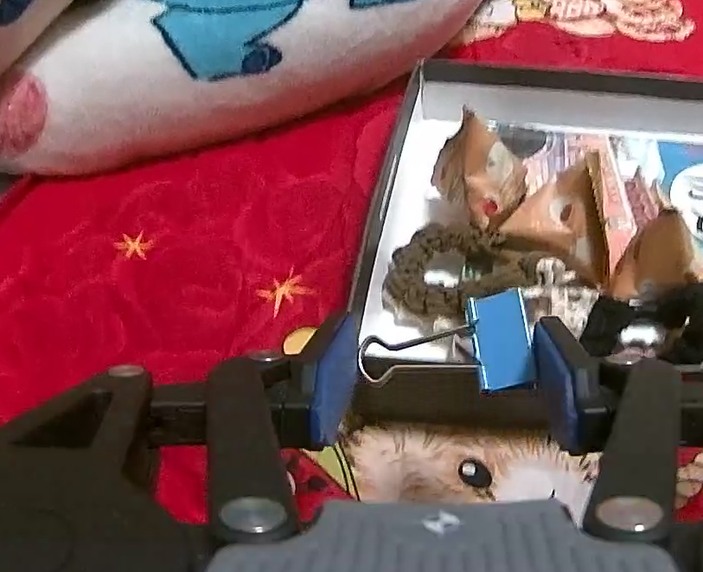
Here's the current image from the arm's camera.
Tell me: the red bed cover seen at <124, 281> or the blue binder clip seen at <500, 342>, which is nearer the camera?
The blue binder clip.
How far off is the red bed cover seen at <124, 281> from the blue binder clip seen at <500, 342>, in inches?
Roughly 7.9 inches.
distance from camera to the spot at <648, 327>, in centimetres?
Roughly 22.3 centimetres.
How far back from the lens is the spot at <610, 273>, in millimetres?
Roughly 277 millimetres.
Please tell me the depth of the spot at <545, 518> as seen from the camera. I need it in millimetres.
Roughly 63 millimetres.
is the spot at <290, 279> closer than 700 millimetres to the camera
Yes.
